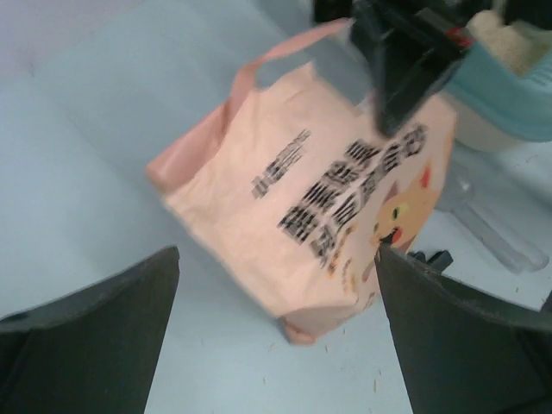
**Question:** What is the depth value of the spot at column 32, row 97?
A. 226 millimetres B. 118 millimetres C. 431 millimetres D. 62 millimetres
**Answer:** C.

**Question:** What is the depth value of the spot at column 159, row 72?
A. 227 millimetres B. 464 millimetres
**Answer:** B.

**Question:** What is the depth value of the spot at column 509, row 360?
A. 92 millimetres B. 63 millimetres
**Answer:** B.

